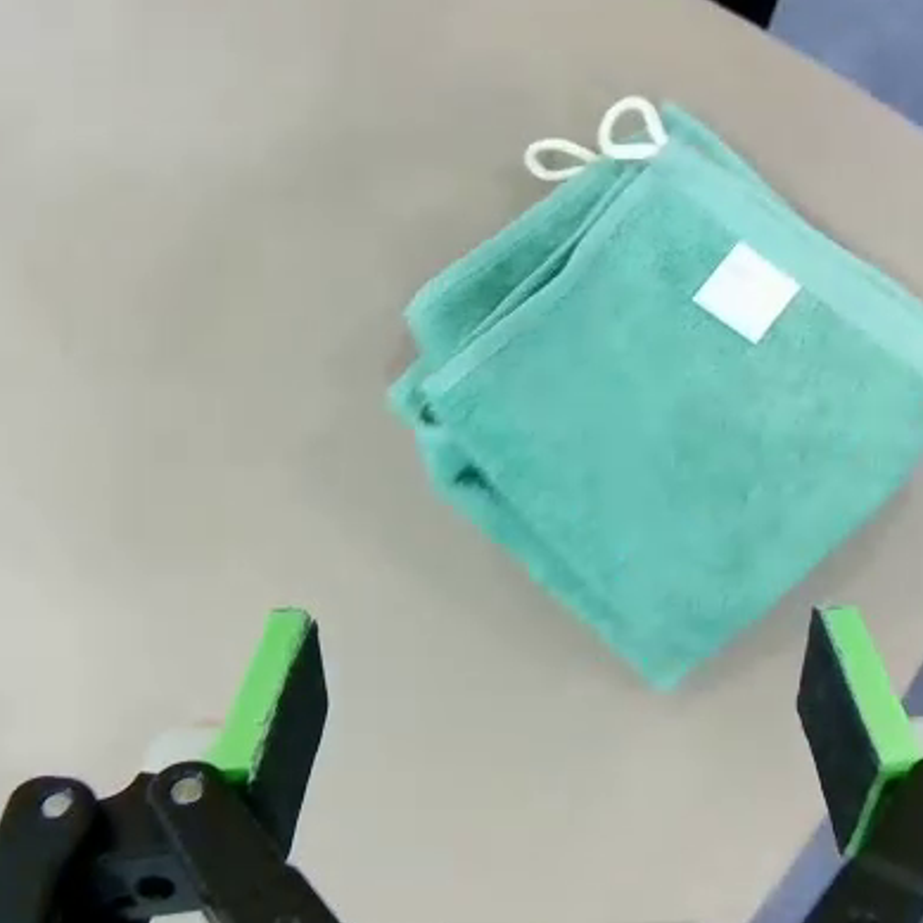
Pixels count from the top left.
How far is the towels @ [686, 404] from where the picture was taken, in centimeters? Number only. 34.2
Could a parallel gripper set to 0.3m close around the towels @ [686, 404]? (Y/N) Y
